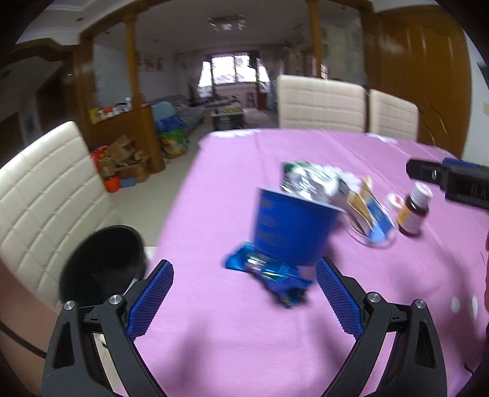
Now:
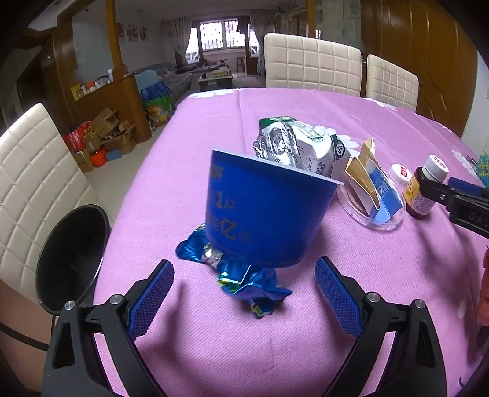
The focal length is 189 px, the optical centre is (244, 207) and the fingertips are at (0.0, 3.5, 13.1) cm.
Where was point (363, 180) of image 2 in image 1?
[362, 209]
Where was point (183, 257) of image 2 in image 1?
[228, 267]
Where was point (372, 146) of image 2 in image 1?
[369, 182]
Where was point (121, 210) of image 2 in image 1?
[163, 231]
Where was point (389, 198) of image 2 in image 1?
[383, 222]
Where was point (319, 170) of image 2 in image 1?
[328, 202]
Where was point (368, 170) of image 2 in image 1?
[365, 201]
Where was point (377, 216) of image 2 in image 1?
[374, 236]
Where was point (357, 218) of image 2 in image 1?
[358, 238]
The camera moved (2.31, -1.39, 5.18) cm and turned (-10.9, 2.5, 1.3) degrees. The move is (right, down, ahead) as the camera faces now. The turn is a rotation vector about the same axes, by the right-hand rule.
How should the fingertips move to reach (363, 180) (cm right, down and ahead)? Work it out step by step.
Same point in image 1: (362, 209)
Lens distortion: too large to triangulate
Depth ≈ 15.0 cm
Right of the camera ≈ 11.2 cm
Down from the camera ≈ -2.6 cm
Offset = (right, down, depth) − fingertips = (11.2, -2.6, 15.0) − (0.0, 3.5, 13.1) = (11.2, -6.1, 1.9) cm
Is that point where the fingertips would close? no
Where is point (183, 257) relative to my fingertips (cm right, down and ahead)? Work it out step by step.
Same point in image 1: (228, 267)
Lens distortion: too large to triangulate
Depth ≈ 13.8 cm
Right of the camera ≈ -4.8 cm
Down from the camera ≈ 3.9 cm
Offset = (right, down, depth) − fingertips = (-4.8, 3.9, 13.8) − (0.0, 3.5, 13.1) = (-4.8, 0.4, 0.7) cm
Is that point where the fingertips would close? maybe
